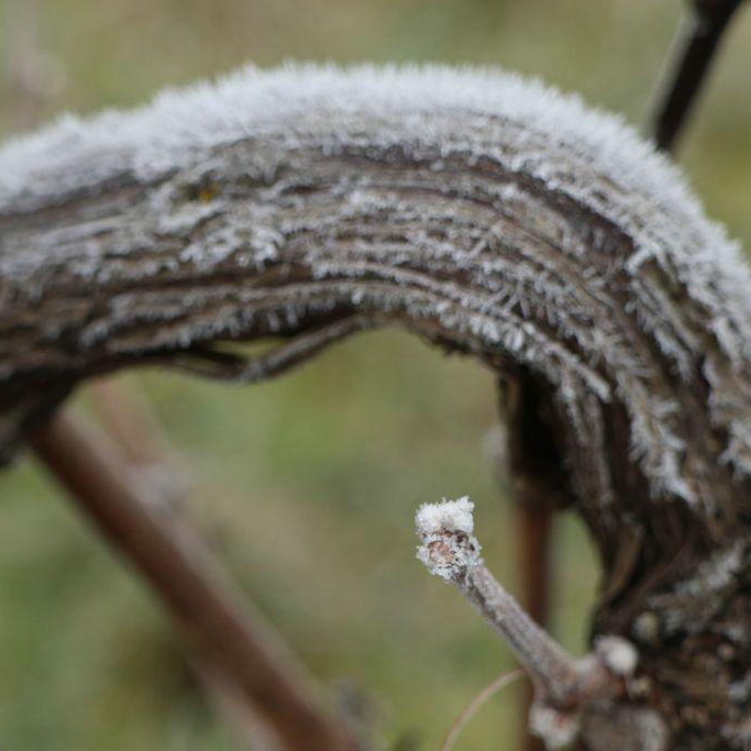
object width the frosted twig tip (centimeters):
0.8
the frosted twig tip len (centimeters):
1.2
